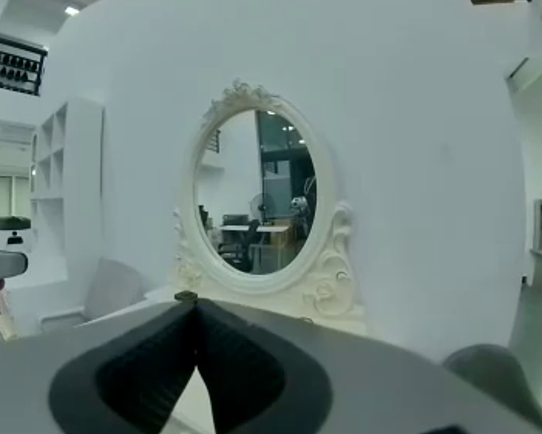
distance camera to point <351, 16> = 60.4 cm.
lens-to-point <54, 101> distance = 147.4 cm.
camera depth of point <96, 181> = 115.2 cm.
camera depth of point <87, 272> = 109.4 cm.
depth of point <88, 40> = 123.5 cm.
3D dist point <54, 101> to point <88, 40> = 77.8 cm.
